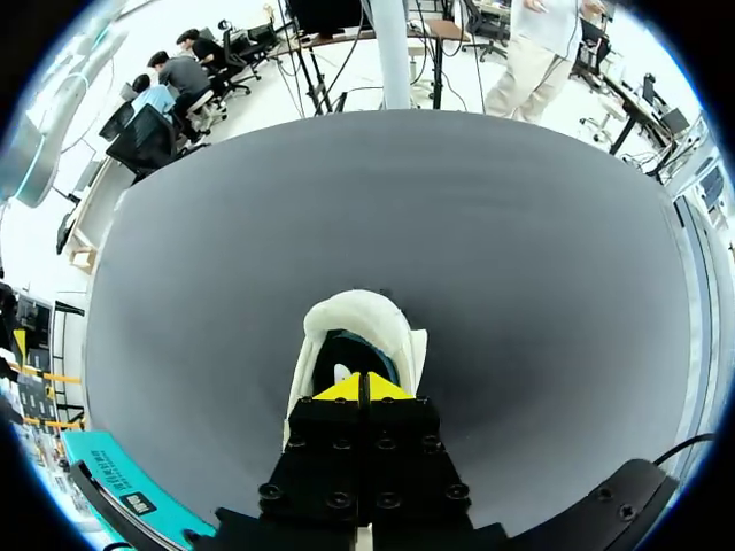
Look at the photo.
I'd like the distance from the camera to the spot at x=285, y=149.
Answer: Close to 31.9 cm.
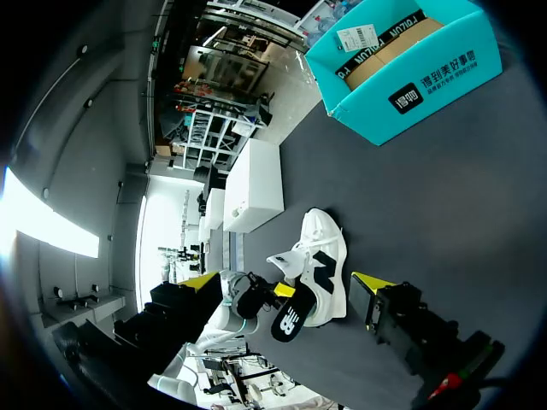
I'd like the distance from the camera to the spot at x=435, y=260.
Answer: Close to 21.6 cm.
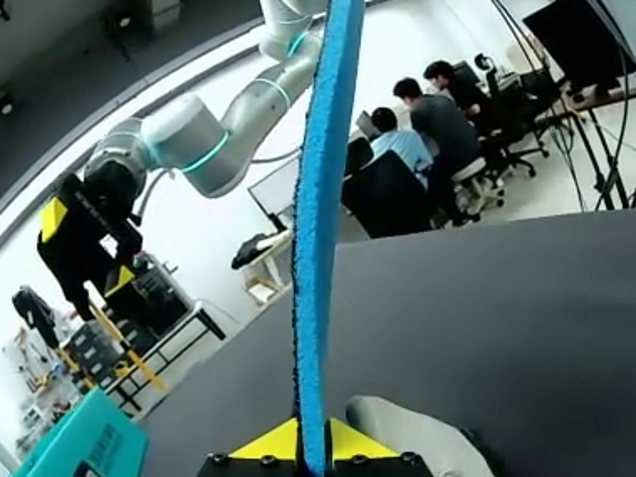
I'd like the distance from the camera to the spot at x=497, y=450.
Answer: Close to 17.1 cm.
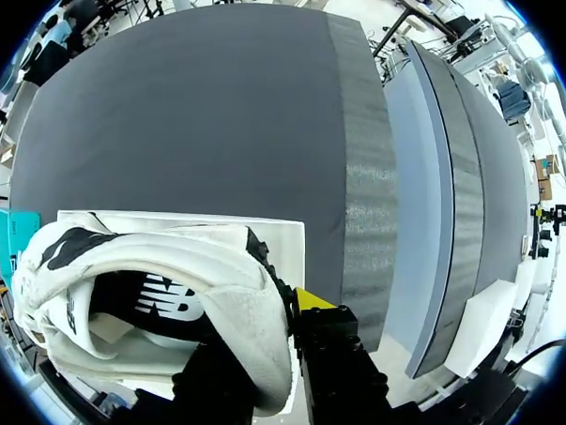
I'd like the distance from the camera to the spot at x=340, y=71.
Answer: Close to 36.6 cm.
